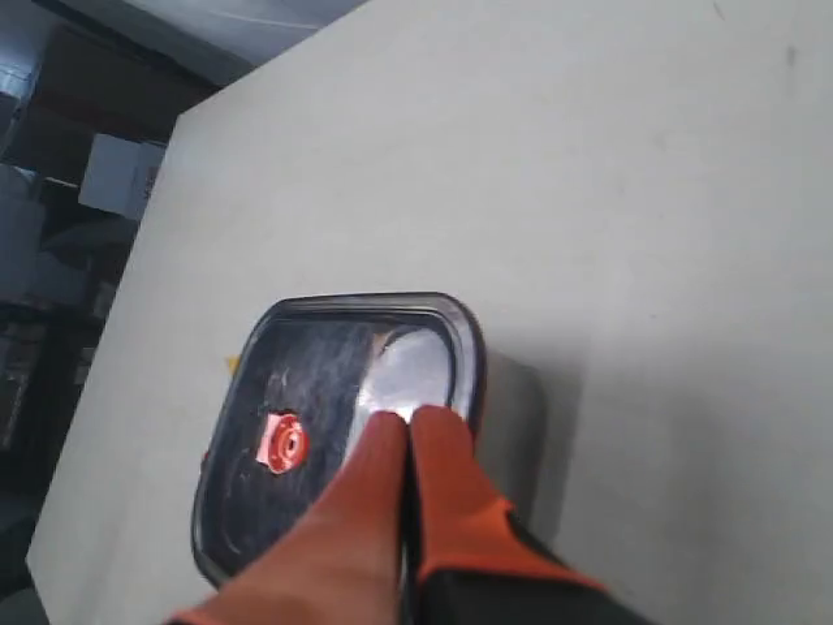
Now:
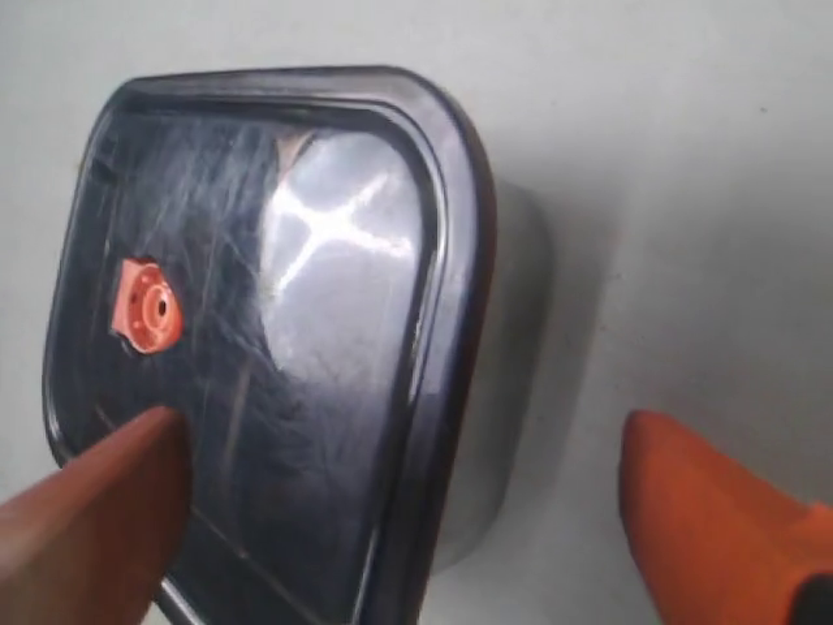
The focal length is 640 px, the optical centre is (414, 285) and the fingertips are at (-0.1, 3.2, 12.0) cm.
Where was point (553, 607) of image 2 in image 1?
out of view
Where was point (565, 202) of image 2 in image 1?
[552, 373]
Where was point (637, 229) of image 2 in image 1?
[591, 387]
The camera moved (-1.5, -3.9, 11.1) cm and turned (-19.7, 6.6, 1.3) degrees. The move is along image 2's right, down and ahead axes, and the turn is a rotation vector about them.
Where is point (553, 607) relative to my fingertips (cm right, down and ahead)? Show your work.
Match in image 1: out of view, so can't triangulate
Depth by eye: about 18.2 cm
Right of the camera = (x - centre x) * depth / focal length = (553 - 414) * 18.2 / 640 = 4.0 cm
Down from the camera = (y - centre y) * depth / focal length = (607 - 285) * 18.2 / 640 = 9.2 cm
From the fingertips = (right, down, depth) - fingertips = (4.0, 9.2, 18.2) - (-0.1, 3.2, 12.0) = (4.1, 6.0, 6.2) cm
Between the fingers? no
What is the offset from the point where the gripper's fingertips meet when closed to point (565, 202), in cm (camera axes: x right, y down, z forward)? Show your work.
Match in image 1: (552, 373)
Lens distortion: small
Without the rotation = (552, 373) rotated by (19.7, -6.6, -1.3) degrees = (476, 148)
Parallax in x = 476 - 565 = -89 px
Pixels from centre = 476 - 414 = 62 px
Depth = (focal length * move right - pixels from centre * move ahead) / parallax = (640 * (-1.5) - 62 * 11.1) / (-89) = (-960 - 688.2) / (-89) = -1648.2 / (-89) = 18.5 cm
Right of the camera = (x - centre x) * depth / focal length = (565 - 414) * 18.5 / 640 = 4.4 cm
Down from the camera = (y - centre y) * depth / focal length = (202 - 285) * 18.5 / 640 = -2.4 cm
From the fingertips = (right, down, depth) - fingertips = (4.4, -2.4, 18.5) - (-0.1, 3.2, 12.0) = (4.5, -5.6, 6.5) cm
Between the fingers? no
